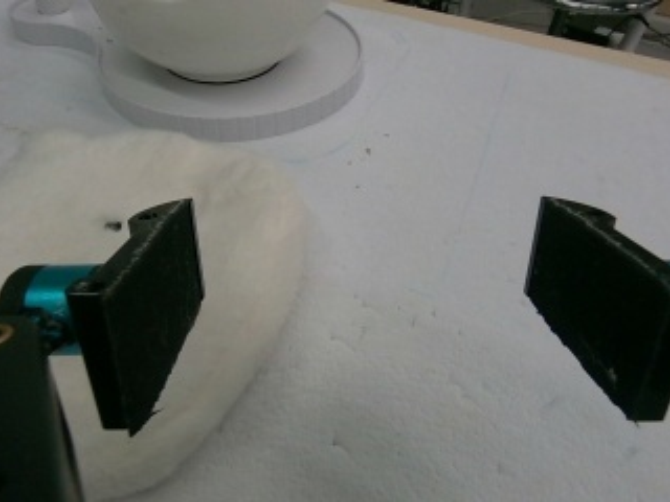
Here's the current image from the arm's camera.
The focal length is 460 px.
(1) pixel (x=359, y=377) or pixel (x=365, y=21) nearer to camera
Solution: Pixel (x=359, y=377)
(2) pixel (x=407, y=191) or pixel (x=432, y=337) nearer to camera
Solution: Pixel (x=432, y=337)
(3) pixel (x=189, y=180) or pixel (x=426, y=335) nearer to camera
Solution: Pixel (x=426, y=335)
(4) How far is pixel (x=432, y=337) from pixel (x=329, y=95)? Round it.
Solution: 0.16 m
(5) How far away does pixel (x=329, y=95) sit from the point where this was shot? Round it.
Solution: 0.26 m
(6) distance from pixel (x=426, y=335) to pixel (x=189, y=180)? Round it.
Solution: 0.14 m
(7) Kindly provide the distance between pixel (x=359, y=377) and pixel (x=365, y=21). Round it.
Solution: 0.29 m
